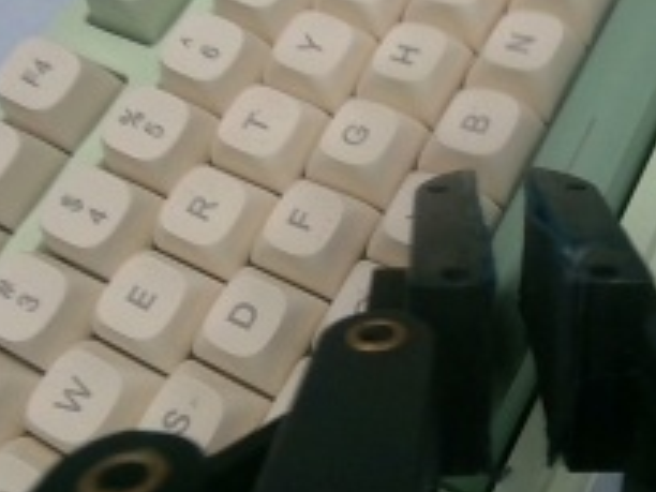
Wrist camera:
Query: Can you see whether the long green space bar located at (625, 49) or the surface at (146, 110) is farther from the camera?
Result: the surface at (146, 110)
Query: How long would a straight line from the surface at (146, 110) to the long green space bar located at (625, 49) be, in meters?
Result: 0.088 meters
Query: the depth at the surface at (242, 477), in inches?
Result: 2.7 inches
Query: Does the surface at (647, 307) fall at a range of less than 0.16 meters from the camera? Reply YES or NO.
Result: YES
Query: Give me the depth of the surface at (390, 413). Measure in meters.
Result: 0.064 meters
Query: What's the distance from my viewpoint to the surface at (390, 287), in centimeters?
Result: 9.4 centimeters
